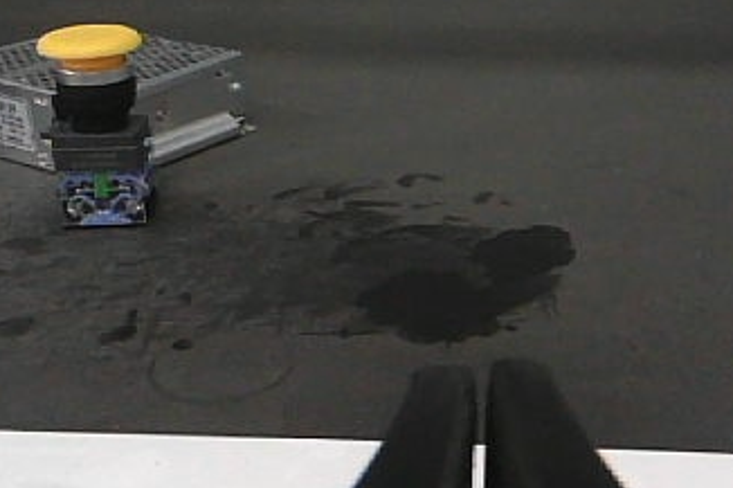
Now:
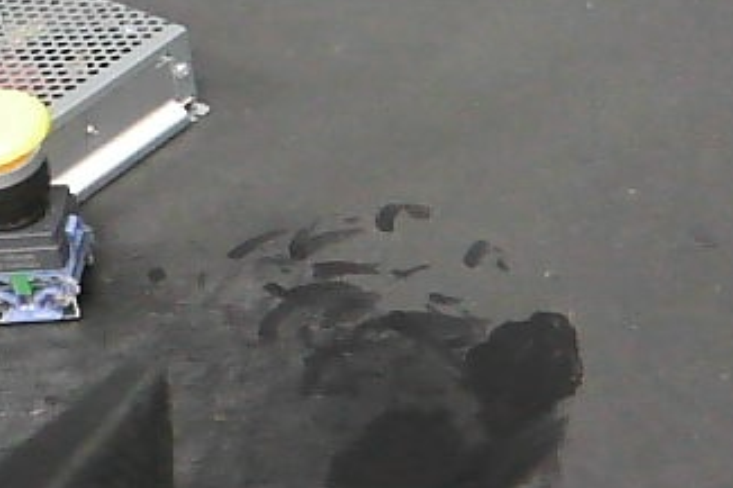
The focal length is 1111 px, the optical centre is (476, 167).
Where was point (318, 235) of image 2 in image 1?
[348, 188]
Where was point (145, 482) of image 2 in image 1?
on the gripper
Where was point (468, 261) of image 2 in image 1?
[476, 201]
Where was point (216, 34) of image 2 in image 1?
[262, 95]
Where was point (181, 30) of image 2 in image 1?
[238, 53]
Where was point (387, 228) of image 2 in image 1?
[407, 185]
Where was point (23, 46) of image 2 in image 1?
hidden
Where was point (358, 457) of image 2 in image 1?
[382, 292]
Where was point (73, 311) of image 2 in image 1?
[141, 218]
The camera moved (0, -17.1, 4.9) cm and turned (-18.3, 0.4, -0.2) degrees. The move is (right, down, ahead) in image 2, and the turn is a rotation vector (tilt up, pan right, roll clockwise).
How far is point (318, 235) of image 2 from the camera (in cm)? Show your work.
Match in image 1: (348, 188)
Lens distortion: small
Without the rotation = (348, 188) rotated by (18.3, -0.4, 0.2) degrees = (334, -178)
Shift in y = -178 - 235 = -413 px
Pixels from centre = -178 - 167 = -345 px
Depth = (focal length * move down - pixels from centre * move ahead) / shift = (1111 * (-17.1) - (-345) * 4.9) / (-413) = (-18998.1 - (-1690.5)) / (-413) = -17307.6 / (-413) = 41.9 cm
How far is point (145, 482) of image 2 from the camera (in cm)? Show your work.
Match in image 1: it moves with the camera, so can't triangulate
Depth ≈ 10.9 cm
